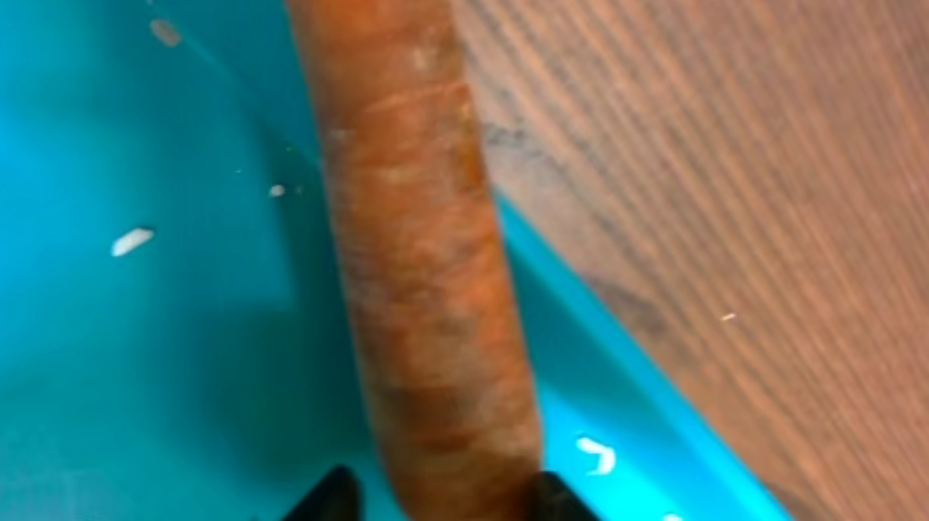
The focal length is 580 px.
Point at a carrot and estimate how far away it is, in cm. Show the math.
Location: (429, 292)
Edges: (341, 271), (501, 238)
Span in pixels = √((501 − 341)² + (271 − 238)²) = 163 px
Real span ≈ 2.4 cm
Distance = focal length × real span / span in pixels = 580 × 2.4 / 163 = 8.5 cm
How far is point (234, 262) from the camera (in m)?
0.096
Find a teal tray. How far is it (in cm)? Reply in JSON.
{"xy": [116, 399], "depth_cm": 9.5}
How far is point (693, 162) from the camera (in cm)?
12.1
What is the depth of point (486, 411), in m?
0.085
